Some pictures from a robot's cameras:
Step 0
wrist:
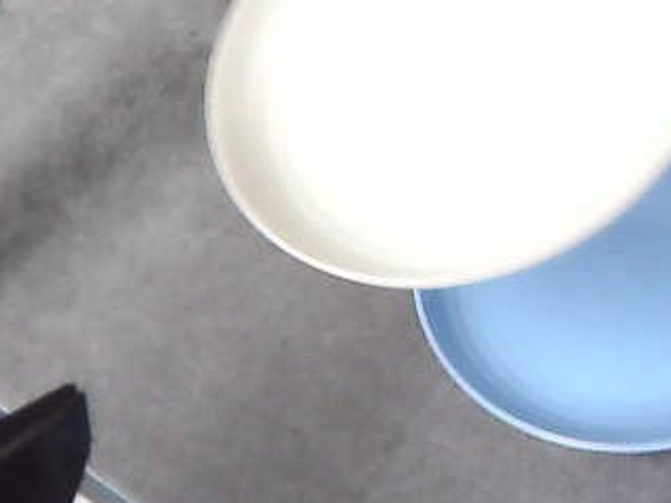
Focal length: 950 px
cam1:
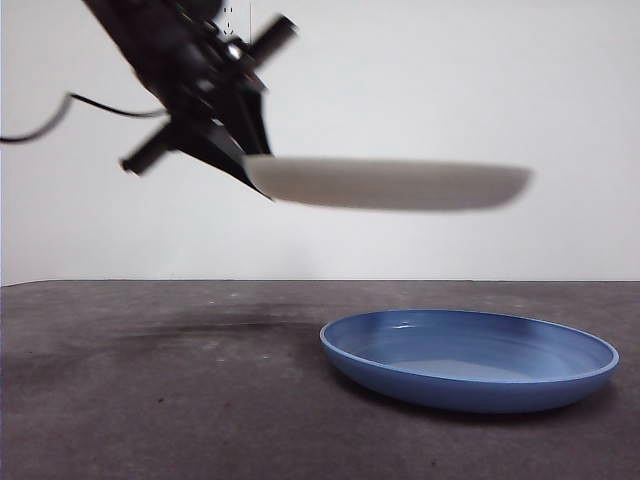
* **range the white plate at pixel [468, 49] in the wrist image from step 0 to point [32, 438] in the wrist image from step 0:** 28.0 cm
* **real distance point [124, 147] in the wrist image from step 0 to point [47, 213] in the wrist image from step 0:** 6.0 cm
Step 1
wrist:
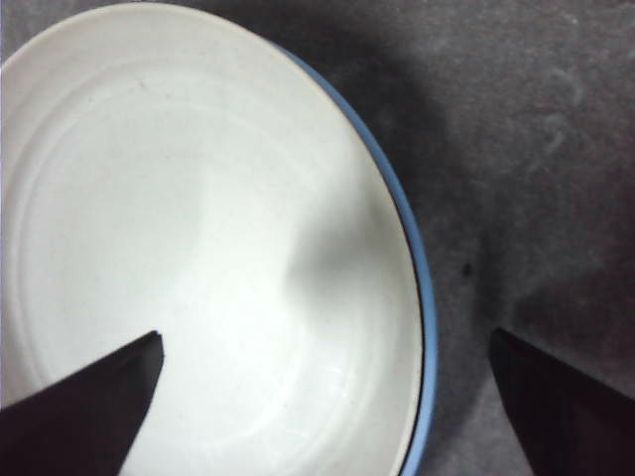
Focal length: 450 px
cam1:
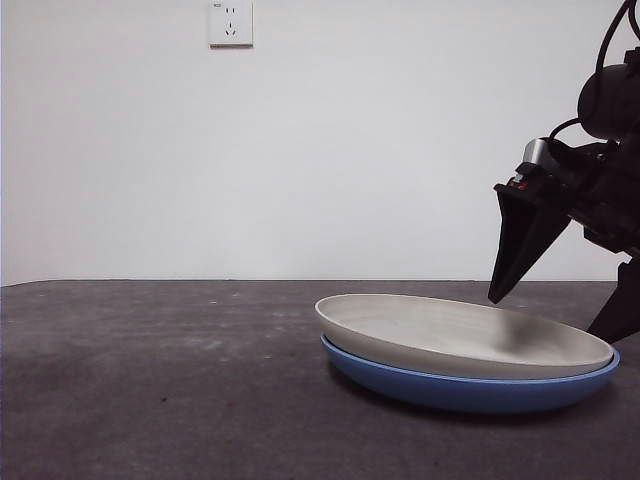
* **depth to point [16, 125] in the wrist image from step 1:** 17.9 cm
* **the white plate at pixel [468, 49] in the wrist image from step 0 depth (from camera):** 36.1 cm
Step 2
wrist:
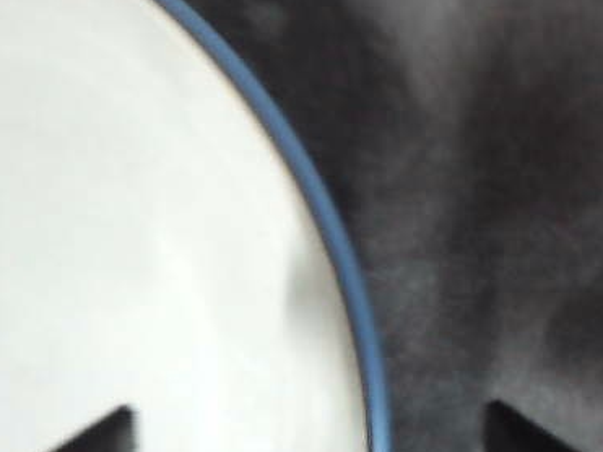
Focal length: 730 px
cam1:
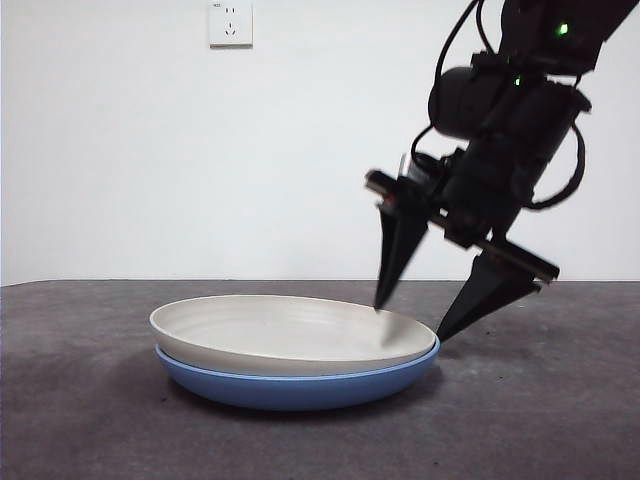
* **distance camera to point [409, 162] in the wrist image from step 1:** 14.4 cm
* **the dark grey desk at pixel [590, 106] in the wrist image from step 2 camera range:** 12.5 cm
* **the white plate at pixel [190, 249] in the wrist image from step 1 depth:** 17.2 cm
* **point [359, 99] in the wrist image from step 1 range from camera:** 15.1 cm
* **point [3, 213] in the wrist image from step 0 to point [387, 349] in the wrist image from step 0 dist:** 28.9 cm
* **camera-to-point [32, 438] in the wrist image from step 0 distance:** 11.3 cm
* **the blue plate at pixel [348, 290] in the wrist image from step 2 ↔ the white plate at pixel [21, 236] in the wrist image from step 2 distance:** 8.5 cm
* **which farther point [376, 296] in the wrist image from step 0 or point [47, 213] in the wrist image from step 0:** point [47, 213] in the wrist image from step 0
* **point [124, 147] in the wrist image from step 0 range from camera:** 61.3 cm
